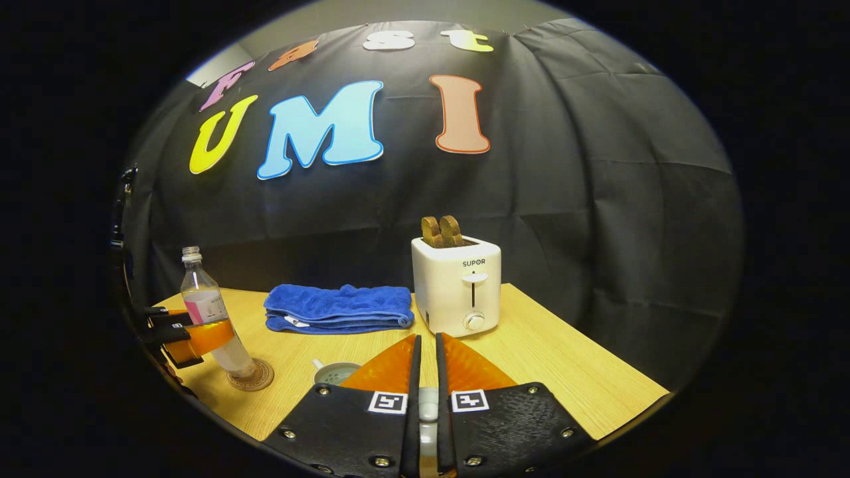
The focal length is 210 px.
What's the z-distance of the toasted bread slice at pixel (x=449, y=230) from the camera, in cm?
39 cm
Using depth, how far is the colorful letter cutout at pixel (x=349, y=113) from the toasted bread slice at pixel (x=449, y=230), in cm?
44 cm
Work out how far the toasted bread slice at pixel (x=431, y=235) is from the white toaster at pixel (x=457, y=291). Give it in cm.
13 cm
